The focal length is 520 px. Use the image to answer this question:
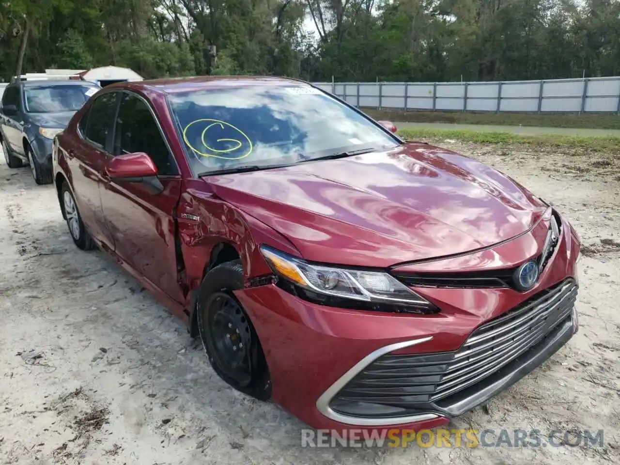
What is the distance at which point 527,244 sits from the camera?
2.33 metres

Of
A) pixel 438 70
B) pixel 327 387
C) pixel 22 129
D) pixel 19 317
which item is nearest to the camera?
pixel 327 387

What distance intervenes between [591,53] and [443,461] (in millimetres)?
40258

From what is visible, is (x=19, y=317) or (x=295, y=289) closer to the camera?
(x=295, y=289)

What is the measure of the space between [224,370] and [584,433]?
5.82 feet

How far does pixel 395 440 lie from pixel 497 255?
0.99 metres

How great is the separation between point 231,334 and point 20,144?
8299 millimetres

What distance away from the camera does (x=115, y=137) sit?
3.89m

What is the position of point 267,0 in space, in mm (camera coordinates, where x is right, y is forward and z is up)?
(-4508, 54844, 24376)

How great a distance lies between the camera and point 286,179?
2822mm

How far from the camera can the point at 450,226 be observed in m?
2.32

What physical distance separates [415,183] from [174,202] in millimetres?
1342

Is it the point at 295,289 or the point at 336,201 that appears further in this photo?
the point at 336,201

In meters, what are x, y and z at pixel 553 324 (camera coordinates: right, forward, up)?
(1.19, 2.54, -0.45)

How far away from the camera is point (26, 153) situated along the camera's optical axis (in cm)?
905

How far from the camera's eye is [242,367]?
2598mm

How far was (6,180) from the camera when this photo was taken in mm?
9312

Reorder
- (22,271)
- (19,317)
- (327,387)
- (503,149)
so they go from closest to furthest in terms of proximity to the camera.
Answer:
(327,387) → (19,317) → (22,271) → (503,149)

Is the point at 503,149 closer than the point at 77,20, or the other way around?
the point at 503,149

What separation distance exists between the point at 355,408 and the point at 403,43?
58.2m

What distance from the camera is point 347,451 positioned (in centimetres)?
241

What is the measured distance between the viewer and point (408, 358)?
2016 mm

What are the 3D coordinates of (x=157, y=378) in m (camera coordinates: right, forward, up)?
(-0.88, 3.03, -0.85)
